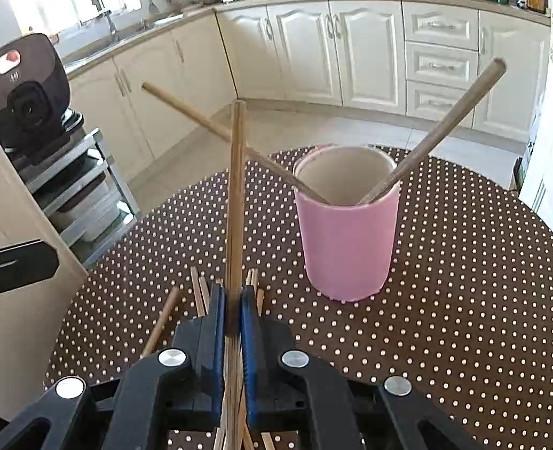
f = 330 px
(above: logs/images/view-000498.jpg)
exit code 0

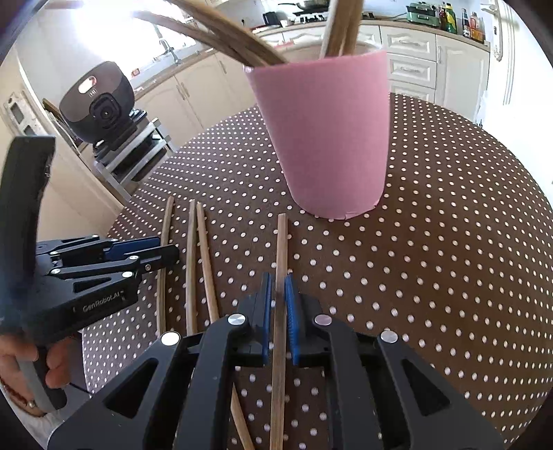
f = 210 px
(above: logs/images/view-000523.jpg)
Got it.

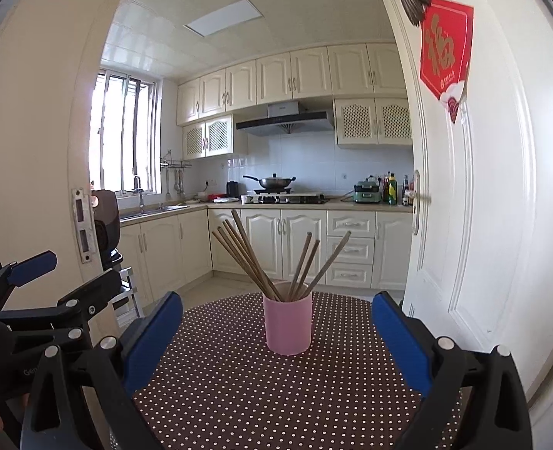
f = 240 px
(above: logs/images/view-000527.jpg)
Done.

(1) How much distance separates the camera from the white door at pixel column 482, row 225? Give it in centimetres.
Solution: 37.2
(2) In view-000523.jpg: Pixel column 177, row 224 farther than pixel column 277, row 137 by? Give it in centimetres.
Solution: 8.1
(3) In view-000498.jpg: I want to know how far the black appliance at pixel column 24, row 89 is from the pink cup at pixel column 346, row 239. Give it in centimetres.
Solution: 80.3
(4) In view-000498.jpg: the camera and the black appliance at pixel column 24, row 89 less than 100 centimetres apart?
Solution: Yes.
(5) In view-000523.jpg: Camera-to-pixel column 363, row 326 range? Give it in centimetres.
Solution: 10.4
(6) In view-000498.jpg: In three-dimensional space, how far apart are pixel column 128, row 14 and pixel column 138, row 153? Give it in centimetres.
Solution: 115.8
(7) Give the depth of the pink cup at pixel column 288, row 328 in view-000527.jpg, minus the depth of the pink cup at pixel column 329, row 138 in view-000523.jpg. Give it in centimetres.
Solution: 25.2
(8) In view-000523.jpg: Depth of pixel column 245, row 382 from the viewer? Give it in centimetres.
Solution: 10.1
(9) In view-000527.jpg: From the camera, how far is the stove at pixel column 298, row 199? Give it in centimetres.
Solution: 216.4
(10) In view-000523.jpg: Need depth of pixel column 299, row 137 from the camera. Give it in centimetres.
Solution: 10.3
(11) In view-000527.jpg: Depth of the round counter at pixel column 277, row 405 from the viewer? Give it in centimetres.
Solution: 25.0
